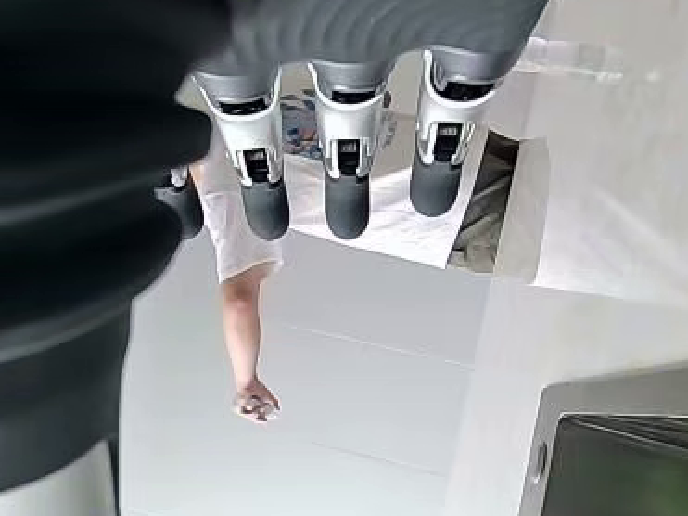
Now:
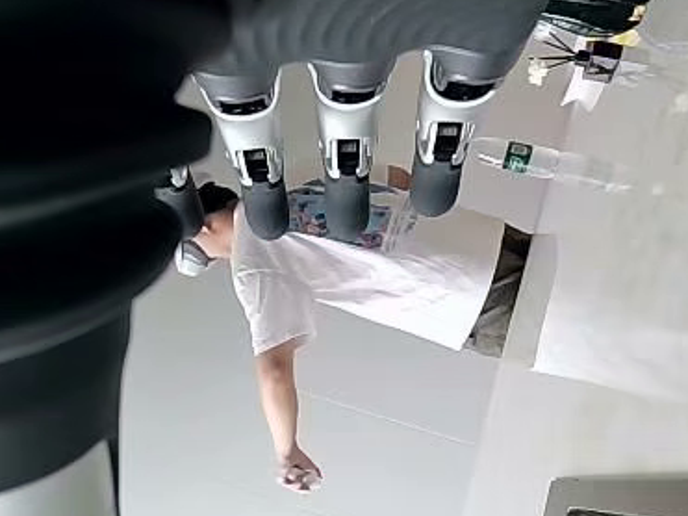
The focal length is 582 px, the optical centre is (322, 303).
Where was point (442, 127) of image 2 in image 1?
on the gripper
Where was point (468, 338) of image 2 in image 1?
[453, 253]
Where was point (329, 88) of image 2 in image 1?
on the gripper
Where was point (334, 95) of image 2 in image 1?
on the gripper
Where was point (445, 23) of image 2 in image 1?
on the gripper
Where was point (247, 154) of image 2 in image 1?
on the gripper
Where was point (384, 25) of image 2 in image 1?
on the gripper
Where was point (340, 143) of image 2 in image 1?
on the gripper
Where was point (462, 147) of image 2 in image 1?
on the gripper
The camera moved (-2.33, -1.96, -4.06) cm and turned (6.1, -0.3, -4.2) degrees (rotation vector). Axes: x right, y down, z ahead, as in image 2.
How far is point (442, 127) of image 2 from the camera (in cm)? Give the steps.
Match in image 1: it moves with the camera, so can't triangulate
Depth by eye ~ 15.6 cm
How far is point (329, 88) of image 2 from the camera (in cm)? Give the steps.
Match in image 1: it moves with the camera, so can't triangulate
Depth by eye ~ 13.4 cm
